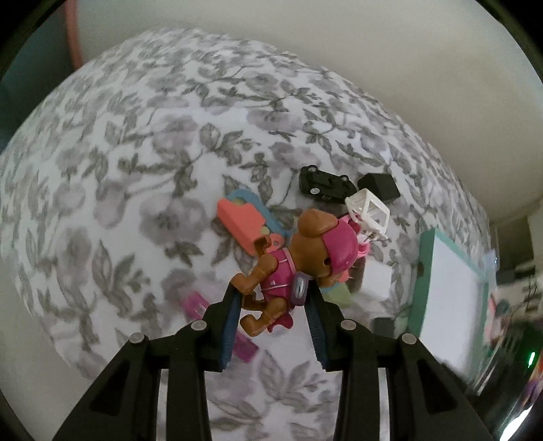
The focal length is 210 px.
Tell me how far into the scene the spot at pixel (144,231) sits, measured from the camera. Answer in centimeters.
around 18 centimeters
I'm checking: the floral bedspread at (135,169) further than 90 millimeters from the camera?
yes
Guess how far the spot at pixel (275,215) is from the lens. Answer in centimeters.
around 22 centimeters
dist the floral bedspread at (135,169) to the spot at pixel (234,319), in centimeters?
around 21 centimeters
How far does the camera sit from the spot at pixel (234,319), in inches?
around 3 inches
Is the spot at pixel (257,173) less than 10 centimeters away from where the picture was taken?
no
